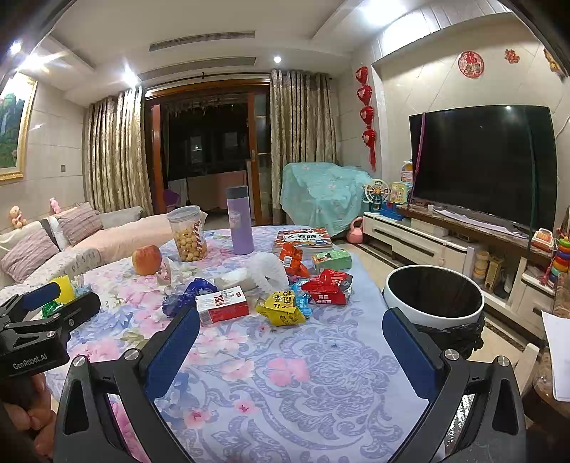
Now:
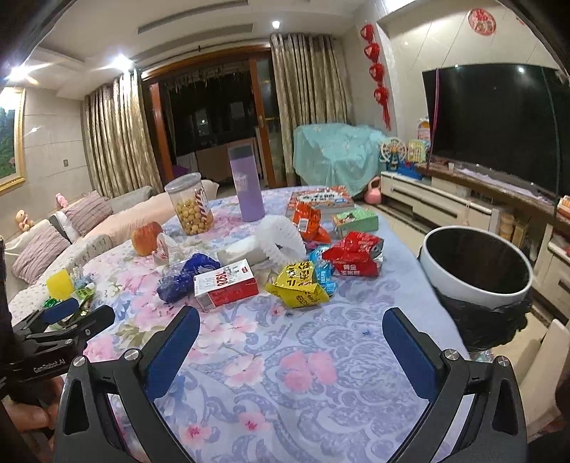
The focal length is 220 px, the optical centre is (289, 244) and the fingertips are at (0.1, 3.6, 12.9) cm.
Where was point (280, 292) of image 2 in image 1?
[267, 312]
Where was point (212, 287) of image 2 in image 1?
[211, 306]
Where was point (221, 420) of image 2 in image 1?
[219, 405]
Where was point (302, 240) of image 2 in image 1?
[286, 274]
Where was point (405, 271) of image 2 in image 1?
[369, 301]
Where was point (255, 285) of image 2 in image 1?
[246, 307]
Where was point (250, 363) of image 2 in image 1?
[243, 364]
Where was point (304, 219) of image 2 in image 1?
[288, 257]
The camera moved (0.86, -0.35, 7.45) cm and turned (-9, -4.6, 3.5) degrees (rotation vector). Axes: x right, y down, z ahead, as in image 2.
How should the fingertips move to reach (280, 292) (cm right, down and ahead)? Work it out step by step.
In image 1: (267, 312)
Lens distortion: too large to triangulate
Depth by eye ≈ 24.6 cm
Right of the camera = (x - centre x) * depth / focal length = (280 - 289) * 24.6 / 220 = -1.0 cm
Down from the camera = (y - centre y) * depth / focal length = (292 - 244) * 24.6 / 220 = 5.4 cm
Offset = (right, down, depth) - fingertips = (-1.0, 5.4, 24.6) - (0.1, 3.6, 12.9) = (-1.1, 1.8, 11.7) cm
Would the fingertips close on that exact spot? no
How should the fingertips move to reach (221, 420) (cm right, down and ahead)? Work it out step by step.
In image 1: (219, 405)
Lens distortion: too large to triangulate
Depth by eye ≈ 13.5 cm
Right of the camera ≈ -5.8 cm
Down from the camera ≈ 14.9 cm
Offset = (right, down, depth) - fingertips = (-5.8, 14.9, 13.5) - (0.1, 3.6, 12.9) = (-5.9, 11.3, 0.6) cm
Would the fingertips close on that exact spot? no
